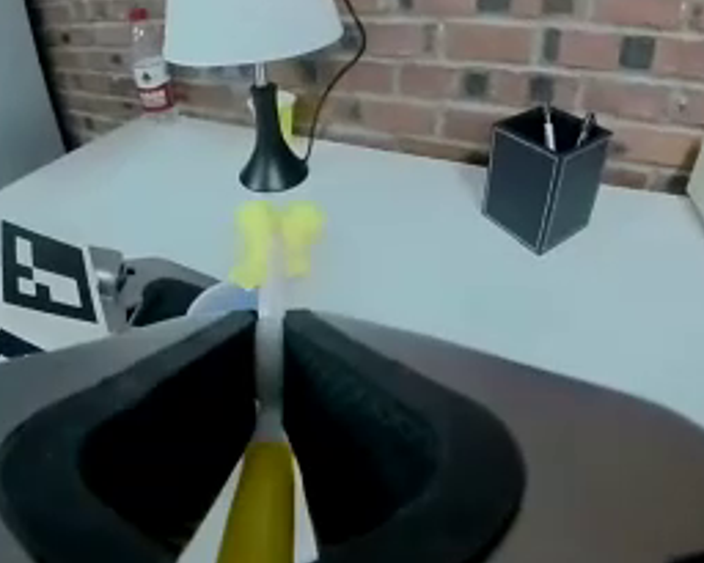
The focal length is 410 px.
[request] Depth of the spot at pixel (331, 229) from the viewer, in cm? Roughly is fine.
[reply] 48
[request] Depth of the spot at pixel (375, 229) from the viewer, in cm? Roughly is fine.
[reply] 48
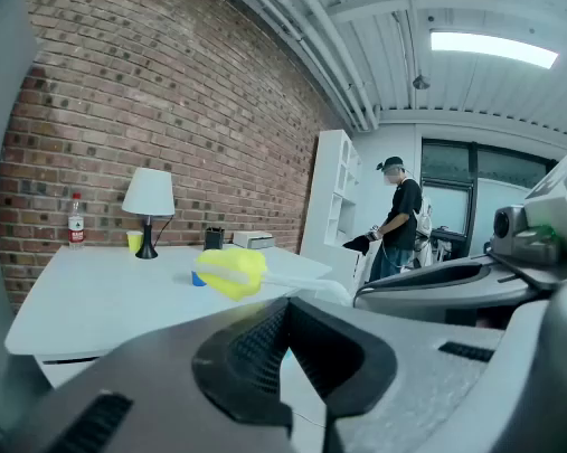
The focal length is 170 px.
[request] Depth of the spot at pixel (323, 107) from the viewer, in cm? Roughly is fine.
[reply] 173
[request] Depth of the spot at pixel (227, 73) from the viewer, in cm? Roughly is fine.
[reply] 78
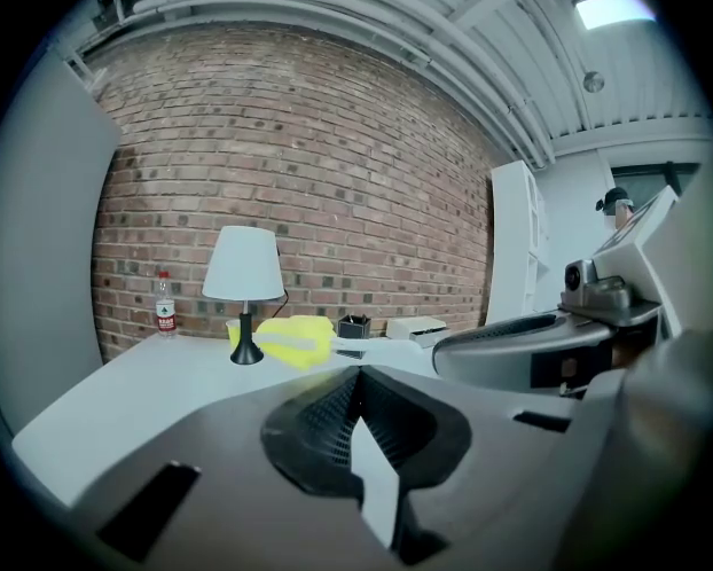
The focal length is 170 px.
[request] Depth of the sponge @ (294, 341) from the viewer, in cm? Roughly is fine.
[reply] 14
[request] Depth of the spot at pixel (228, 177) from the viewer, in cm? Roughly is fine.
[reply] 46
